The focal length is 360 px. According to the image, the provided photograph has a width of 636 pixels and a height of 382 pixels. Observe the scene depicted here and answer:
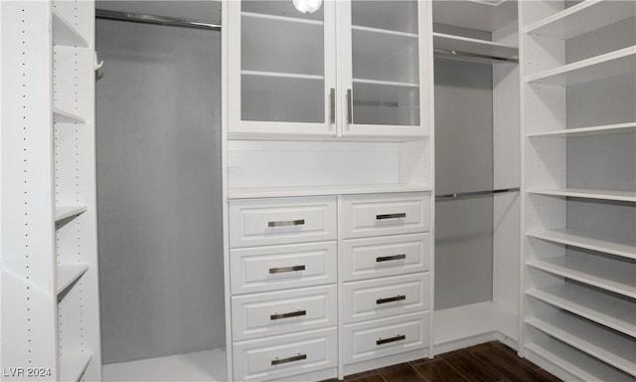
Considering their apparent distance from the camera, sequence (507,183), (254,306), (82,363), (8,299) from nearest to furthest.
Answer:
(8,299) → (82,363) → (254,306) → (507,183)

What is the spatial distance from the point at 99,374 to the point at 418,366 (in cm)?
158

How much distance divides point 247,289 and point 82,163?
0.90m

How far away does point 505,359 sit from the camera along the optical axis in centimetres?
205

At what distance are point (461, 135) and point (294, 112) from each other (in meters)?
1.35

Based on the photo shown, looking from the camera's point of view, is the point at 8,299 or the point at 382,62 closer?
the point at 8,299

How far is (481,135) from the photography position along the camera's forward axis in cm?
260

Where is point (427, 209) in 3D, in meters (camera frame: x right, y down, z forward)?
(0.63, 0.10, 2.03)

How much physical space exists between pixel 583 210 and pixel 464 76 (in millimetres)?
1147

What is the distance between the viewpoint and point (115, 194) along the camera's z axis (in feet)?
6.34

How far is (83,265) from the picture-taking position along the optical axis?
4.83 ft

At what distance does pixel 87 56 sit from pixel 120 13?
365 millimetres

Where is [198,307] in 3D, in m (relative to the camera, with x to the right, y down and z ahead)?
(-0.70, 0.68, 2.09)

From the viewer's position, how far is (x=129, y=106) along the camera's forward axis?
75.9 inches

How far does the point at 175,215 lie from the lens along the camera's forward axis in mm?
2025

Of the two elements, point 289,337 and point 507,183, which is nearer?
point 289,337

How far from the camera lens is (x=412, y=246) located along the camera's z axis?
78.7 inches

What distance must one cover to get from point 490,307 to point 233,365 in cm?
188

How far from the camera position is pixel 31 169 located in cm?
102

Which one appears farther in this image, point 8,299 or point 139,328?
point 139,328

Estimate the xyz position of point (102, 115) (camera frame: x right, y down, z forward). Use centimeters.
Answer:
(-115, -40, 190)

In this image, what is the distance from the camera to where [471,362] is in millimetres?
2027

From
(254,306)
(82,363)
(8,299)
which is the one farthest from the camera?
(254,306)
